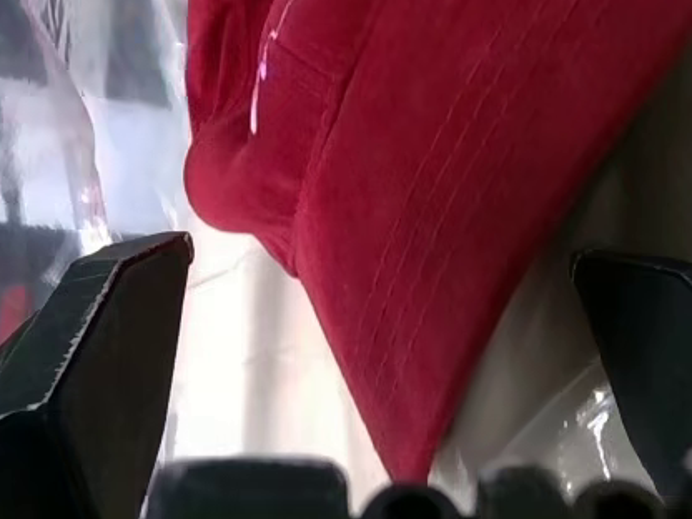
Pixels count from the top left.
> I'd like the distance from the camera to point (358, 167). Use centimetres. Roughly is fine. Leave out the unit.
12
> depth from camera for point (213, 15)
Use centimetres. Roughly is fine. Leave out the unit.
19
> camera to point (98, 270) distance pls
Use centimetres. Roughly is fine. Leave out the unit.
8
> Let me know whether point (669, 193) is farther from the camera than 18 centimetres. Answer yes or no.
No.
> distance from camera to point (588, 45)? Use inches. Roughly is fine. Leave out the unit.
3
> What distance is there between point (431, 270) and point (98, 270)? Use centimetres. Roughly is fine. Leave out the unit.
5
